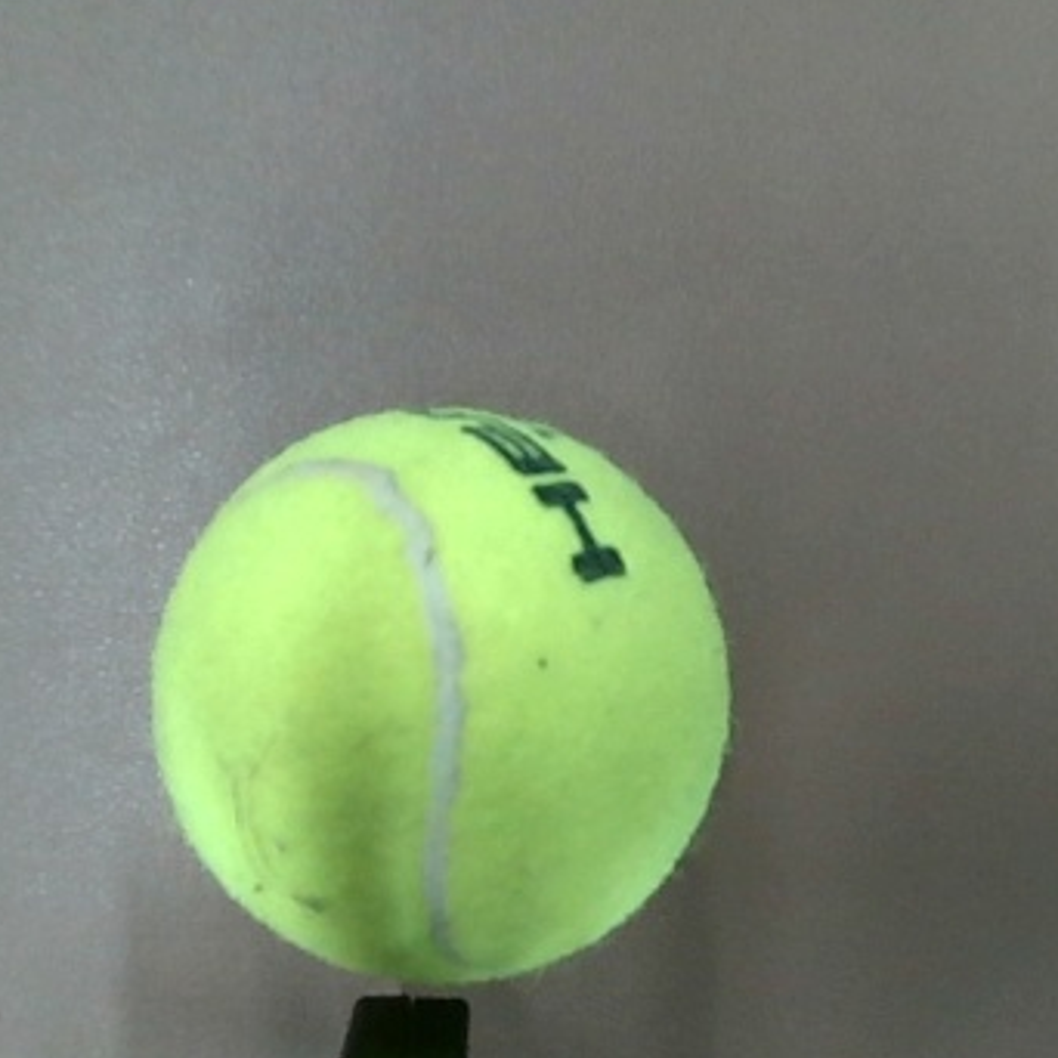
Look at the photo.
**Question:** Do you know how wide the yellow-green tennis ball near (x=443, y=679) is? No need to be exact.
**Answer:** about 6 centimeters

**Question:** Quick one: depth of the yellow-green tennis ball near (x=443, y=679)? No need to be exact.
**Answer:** about 11 centimeters

